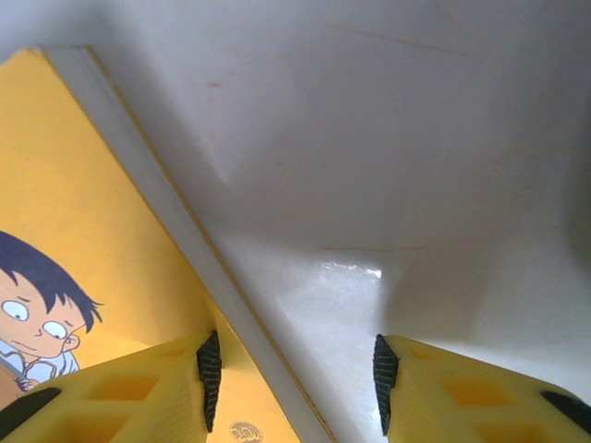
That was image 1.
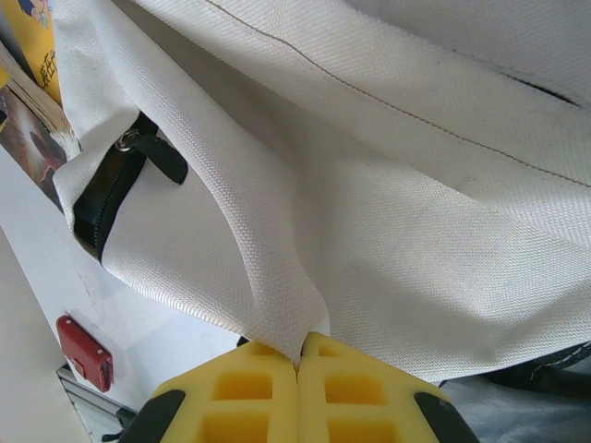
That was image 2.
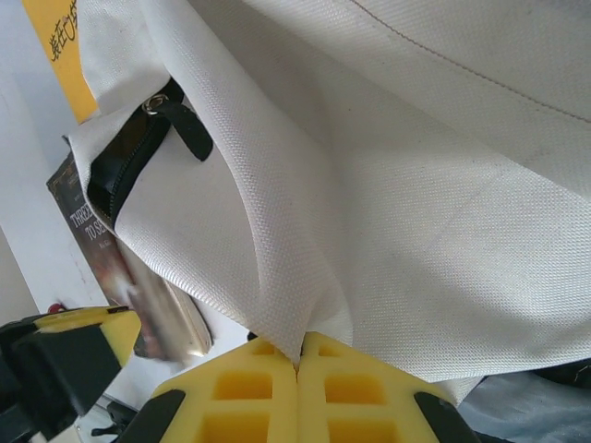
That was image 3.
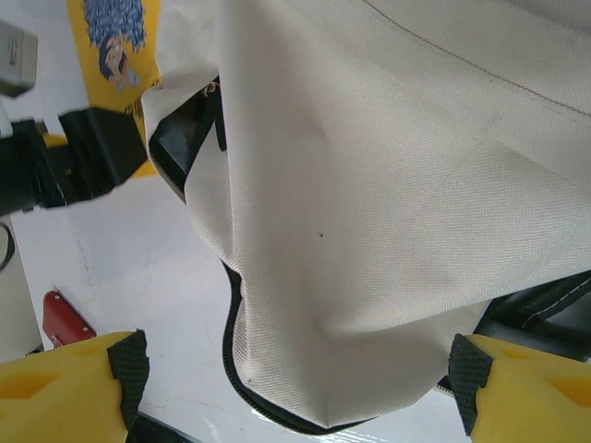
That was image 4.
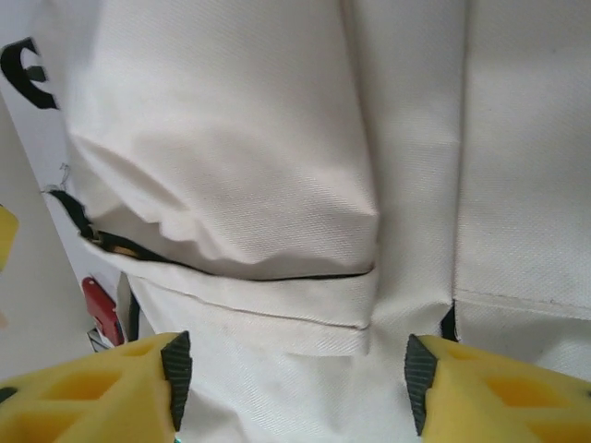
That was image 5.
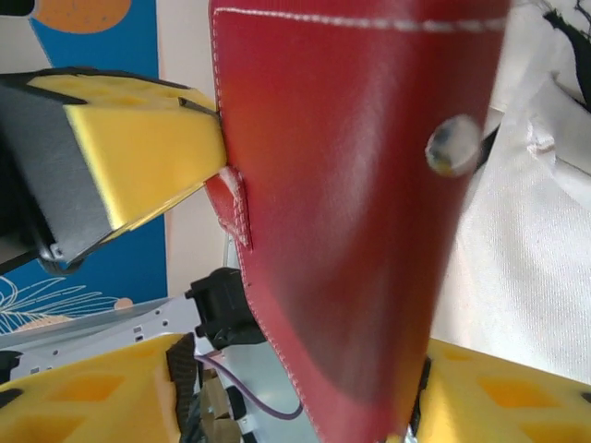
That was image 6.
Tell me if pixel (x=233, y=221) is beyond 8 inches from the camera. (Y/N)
N
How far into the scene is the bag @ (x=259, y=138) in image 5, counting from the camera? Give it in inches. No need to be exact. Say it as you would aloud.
five inches
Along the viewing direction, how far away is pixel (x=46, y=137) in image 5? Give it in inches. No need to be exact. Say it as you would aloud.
twenty inches
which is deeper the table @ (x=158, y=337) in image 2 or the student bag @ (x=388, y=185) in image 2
the table
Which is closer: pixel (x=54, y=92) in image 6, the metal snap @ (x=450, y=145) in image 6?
the metal snap @ (x=450, y=145) in image 6
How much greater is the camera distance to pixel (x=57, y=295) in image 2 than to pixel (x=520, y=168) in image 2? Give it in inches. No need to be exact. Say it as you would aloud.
seventeen inches
